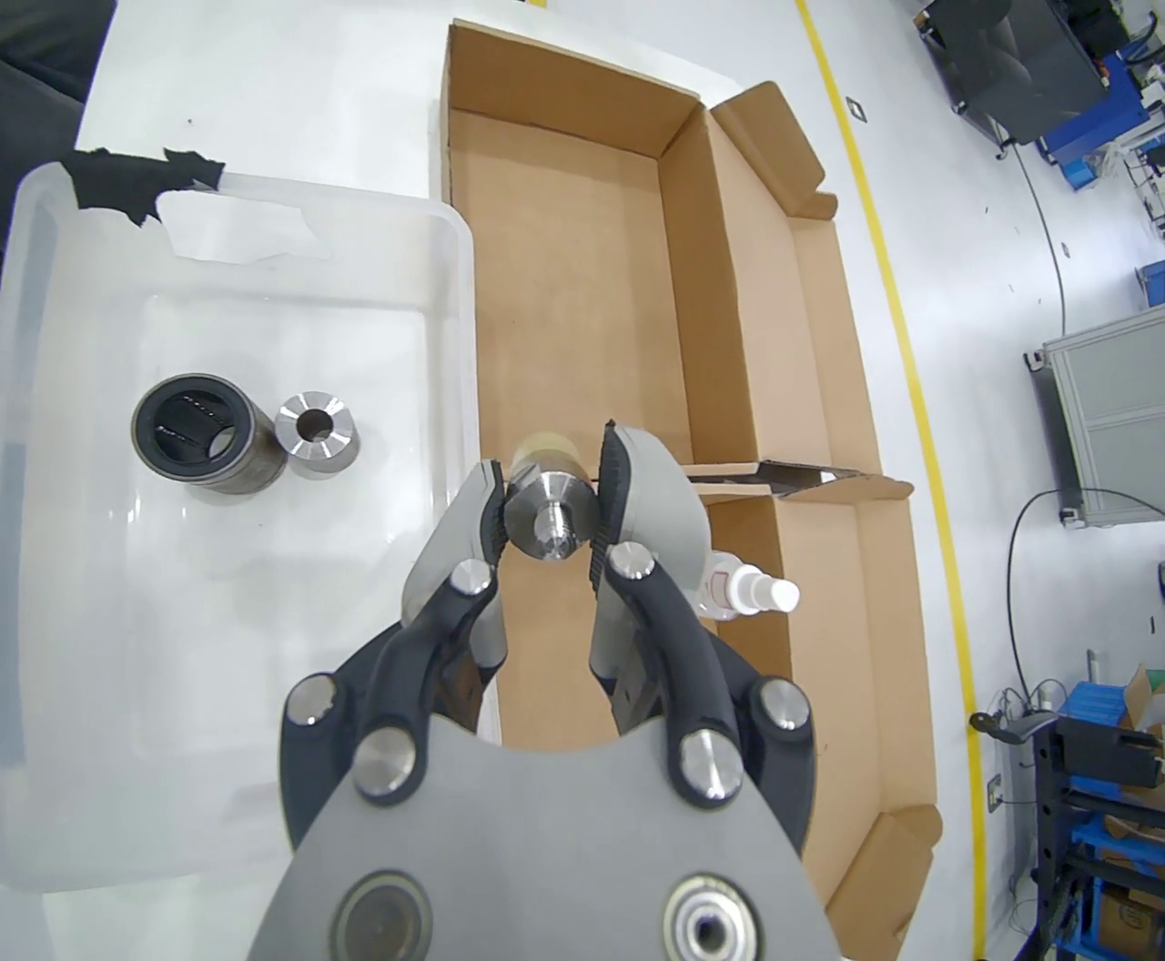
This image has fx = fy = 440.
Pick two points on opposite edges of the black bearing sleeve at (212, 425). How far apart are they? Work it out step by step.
True size ~ 5.1 cm
Edge pixels: (198, 485), (223, 379)
Size in the image = sqrt((223 - 198)**2 + (485 - 379)**2) = 109 px
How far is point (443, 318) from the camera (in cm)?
27.7
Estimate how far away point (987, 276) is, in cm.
204.1
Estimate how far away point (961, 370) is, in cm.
175.1
